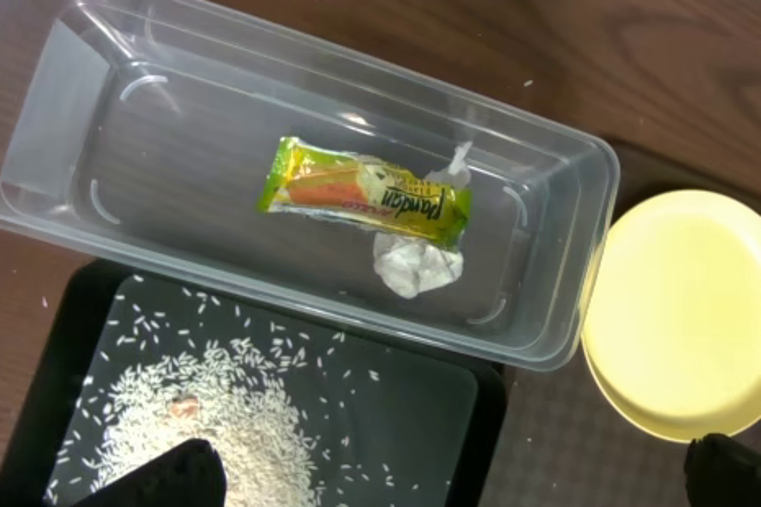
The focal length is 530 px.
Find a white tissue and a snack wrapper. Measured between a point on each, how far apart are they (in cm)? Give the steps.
White tissue: at (416, 269), depth ≈ 35.3 cm
Snack wrapper: at (333, 185), depth ≈ 33.7 cm
Offset across the image ≈ 7.4 cm
Depth offset = 35.3 − 33.7 = 1.6 cm
Total distance = √(offset across the image² + depth offset²) = √(7.4² + 1.6²) = 7.6 cm
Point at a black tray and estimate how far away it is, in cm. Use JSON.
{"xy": [419, 421], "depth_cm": 37.3}
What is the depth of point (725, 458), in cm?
8.4
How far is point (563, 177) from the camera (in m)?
0.34
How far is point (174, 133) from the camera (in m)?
0.35
